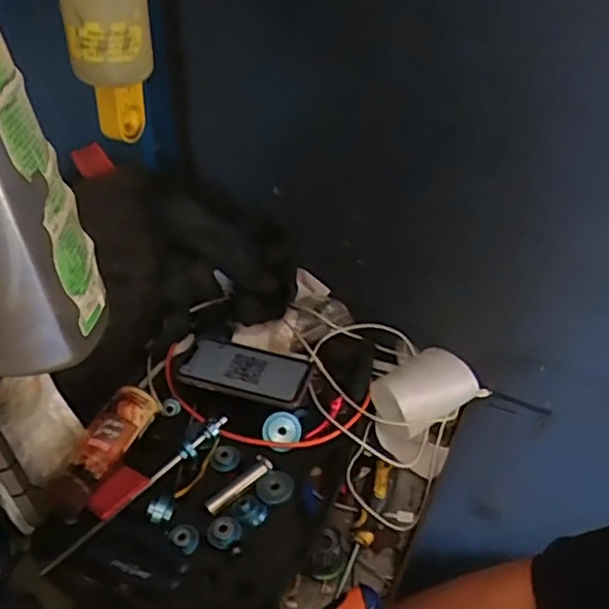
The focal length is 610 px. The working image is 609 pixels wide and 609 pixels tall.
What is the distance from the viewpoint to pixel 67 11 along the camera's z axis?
0.930 feet

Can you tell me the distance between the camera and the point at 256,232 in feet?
2.494

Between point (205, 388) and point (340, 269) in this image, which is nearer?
point (205, 388)

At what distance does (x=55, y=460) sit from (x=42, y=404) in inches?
2.36

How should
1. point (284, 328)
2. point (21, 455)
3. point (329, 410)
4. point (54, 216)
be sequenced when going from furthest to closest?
point (284, 328)
point (329, 410)
point (21, 455)
point (54, 216)

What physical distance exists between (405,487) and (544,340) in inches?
9.43

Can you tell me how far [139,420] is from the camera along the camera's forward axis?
0.648 metres

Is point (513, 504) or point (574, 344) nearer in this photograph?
point (574, 344)

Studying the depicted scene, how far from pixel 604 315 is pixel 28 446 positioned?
1.984 ft

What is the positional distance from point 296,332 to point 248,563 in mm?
274

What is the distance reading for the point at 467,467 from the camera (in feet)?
2.811

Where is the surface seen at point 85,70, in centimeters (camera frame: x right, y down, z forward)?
(-10.7, -11.4, 29.7)

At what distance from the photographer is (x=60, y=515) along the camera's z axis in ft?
1.939

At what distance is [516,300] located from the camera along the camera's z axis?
2.329 ft

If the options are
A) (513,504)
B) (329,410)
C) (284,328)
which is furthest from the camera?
(513,504)

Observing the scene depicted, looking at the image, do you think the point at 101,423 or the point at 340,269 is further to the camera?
the point at 340,269

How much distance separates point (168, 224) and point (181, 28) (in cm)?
23.3

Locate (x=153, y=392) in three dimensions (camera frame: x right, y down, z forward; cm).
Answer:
(-17.5, 10.3, 71.1)

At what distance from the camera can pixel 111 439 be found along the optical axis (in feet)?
2.019

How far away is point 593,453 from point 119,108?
69.3cm

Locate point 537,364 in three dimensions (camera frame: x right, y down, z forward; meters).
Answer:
(0.285, 0.073, 0.745)

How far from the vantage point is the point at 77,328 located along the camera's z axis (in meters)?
0.247

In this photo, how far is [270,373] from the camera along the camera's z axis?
706 mm
